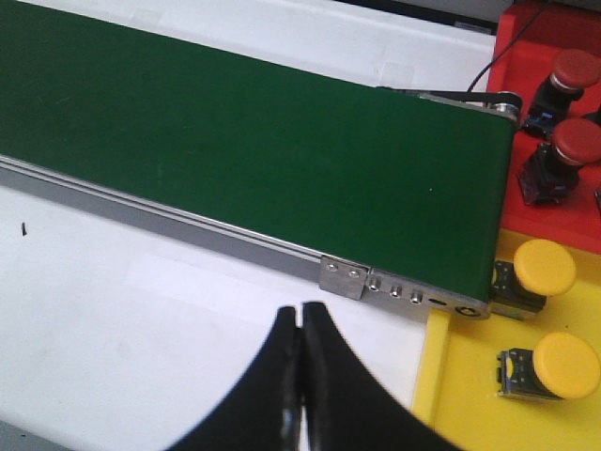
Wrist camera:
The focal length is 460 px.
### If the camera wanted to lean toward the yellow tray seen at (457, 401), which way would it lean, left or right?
Right.

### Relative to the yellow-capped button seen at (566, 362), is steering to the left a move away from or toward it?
Away from.

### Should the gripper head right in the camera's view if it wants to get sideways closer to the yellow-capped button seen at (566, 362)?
Yes.

